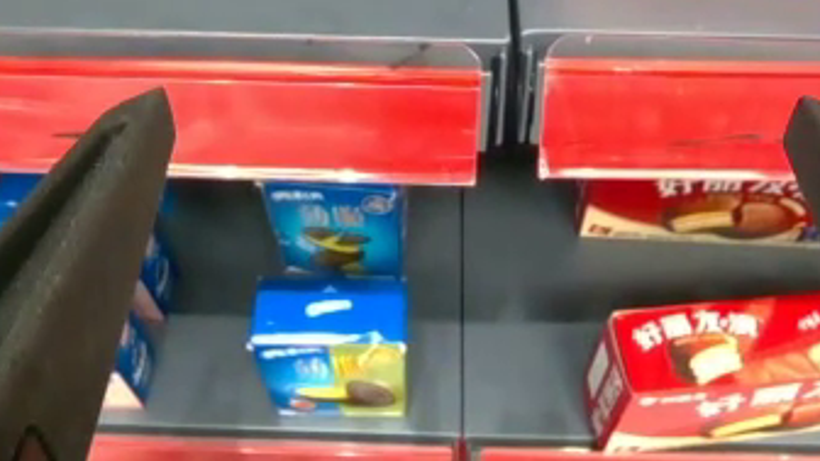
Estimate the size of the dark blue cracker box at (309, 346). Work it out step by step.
True size ≈ 9.5 cm
Endpoints: (250, 346), (406, 346)
Size in the image = 406 - 250 = 156 px
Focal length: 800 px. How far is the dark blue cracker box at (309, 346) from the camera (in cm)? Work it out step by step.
Depth = focal length · true size / size in the image = 800 · 9.5 / 156 = 48.7 cm
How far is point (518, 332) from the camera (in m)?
0.62
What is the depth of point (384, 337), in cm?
48.5
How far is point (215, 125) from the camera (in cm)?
25.8
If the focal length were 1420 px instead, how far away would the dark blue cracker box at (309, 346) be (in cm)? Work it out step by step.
Depth = focal length · true size / size in the image = 1420 · 9.5 / 156 = 86.5 cm
